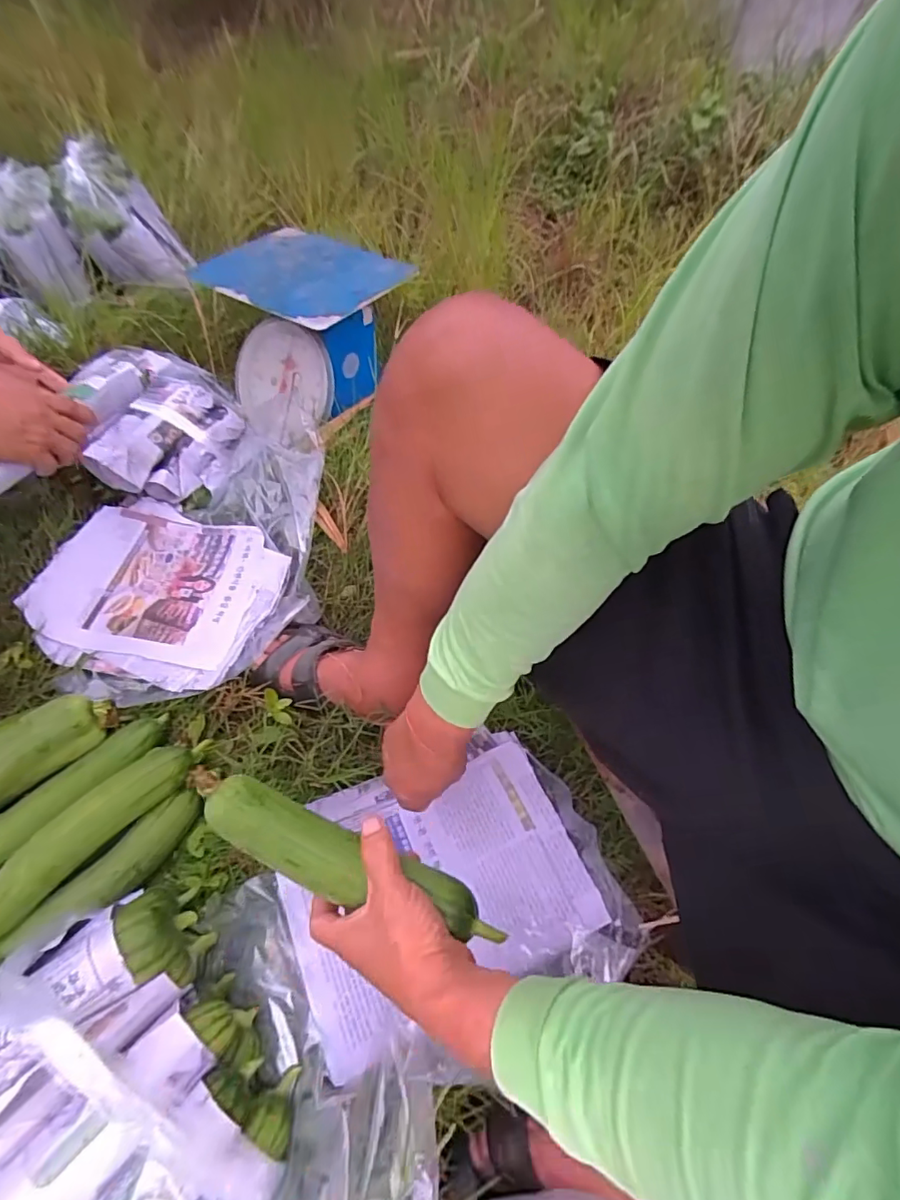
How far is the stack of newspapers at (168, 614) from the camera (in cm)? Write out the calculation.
Endpoints: (237, 525), (92, 697)
Physical size ≈ 31.2 cm
Size in pixels = sqrt((237 - 92)^2 + (697 - 525)^2) = 225 px
Focal length ≈ 520 px
Distance = focal length * physical size / size in pixels = 520 * 31.2 / 225 = 72.1 cm
